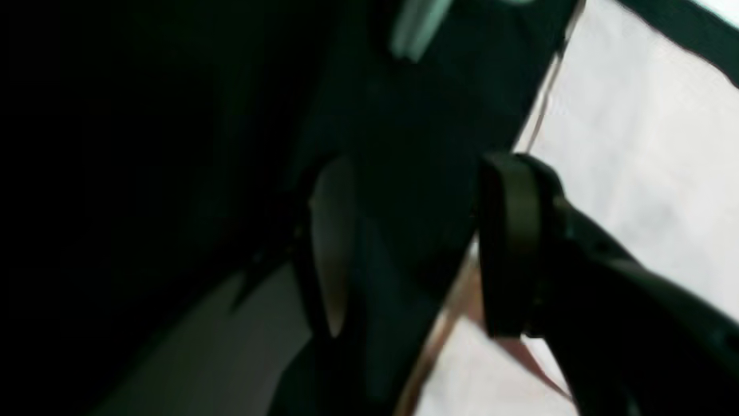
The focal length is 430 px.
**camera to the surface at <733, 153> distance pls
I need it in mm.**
270 mm

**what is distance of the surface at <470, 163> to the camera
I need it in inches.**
9.0 in

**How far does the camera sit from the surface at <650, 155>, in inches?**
10.0 in

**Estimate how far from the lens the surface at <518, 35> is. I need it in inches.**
9.9 in

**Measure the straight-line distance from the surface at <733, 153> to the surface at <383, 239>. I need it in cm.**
25.8 cm

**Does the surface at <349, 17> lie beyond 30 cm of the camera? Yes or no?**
no

